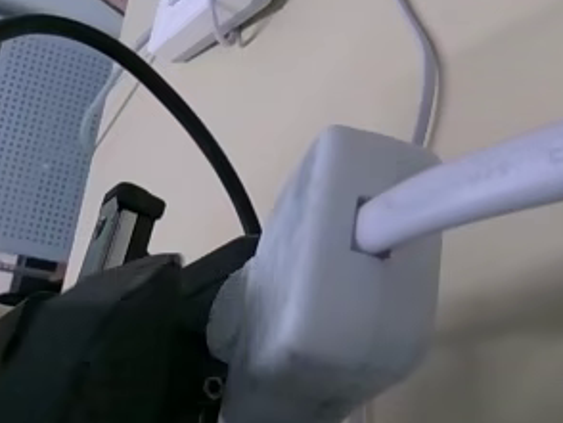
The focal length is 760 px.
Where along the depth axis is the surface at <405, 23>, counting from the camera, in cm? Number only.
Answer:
29.5
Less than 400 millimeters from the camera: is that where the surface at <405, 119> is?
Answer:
Yes
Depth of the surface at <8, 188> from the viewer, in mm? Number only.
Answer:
1175
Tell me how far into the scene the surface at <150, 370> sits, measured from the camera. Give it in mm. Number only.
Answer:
87
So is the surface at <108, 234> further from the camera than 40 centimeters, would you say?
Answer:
No
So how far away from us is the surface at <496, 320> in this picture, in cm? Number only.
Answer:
20.9
